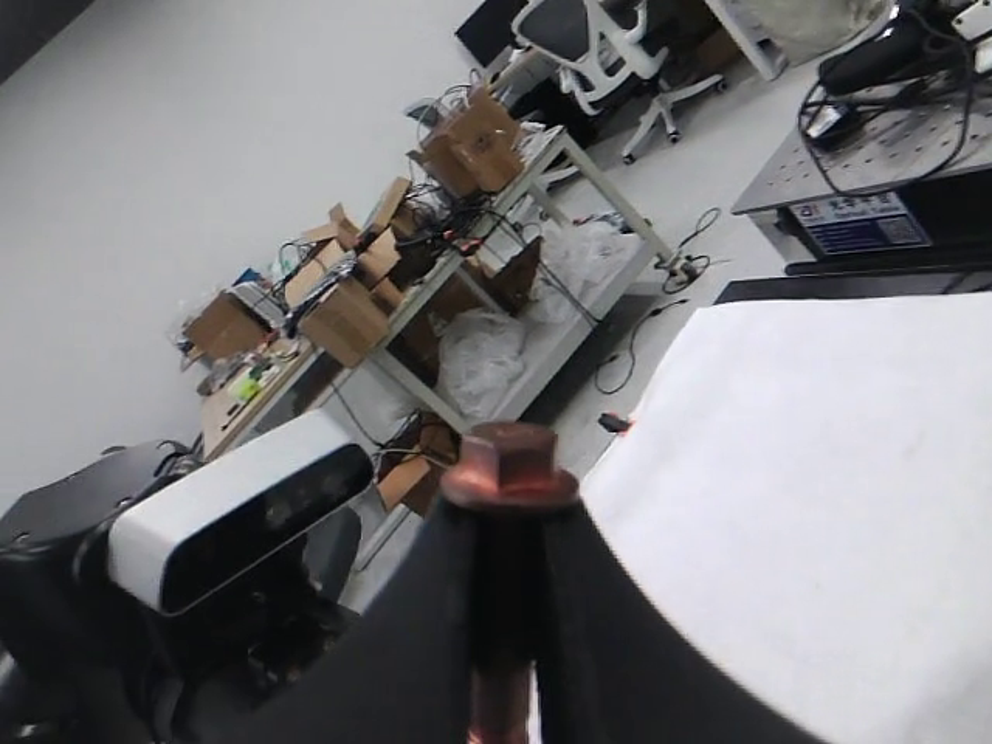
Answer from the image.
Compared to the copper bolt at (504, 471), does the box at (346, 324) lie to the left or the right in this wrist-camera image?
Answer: left
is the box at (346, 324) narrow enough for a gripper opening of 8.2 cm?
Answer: no
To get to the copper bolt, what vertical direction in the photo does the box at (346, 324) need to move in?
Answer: down
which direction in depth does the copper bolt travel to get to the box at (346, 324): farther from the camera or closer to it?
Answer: farther
